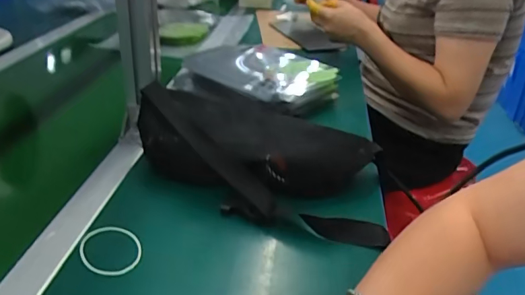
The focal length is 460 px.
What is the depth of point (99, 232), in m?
0.425
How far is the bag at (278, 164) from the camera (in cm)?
52.8
